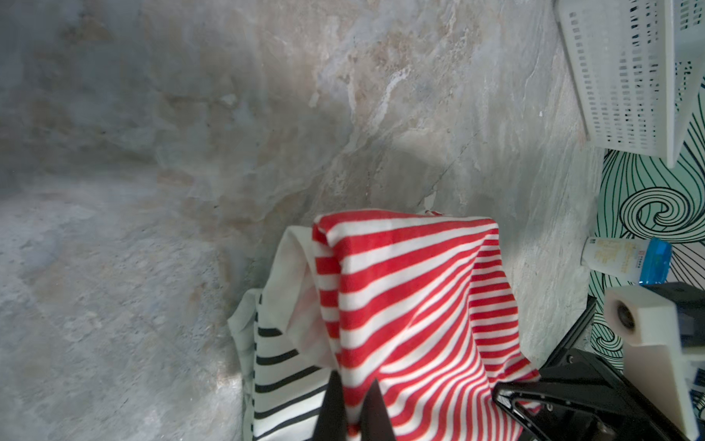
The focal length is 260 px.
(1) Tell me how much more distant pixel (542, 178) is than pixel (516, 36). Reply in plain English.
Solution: by 8.8 centimeters
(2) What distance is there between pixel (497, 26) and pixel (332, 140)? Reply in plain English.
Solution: Approximately 24.3 centimeters.
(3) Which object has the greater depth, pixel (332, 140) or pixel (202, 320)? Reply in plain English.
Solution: Pixel (332, 140) is further.
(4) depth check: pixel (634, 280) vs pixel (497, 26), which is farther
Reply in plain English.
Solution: pixel (634, 280)
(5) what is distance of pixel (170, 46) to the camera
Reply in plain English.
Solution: Roughly 13.8 centimeters.
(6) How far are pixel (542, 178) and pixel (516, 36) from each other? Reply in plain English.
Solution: Best guess: 19.5 centimeters.
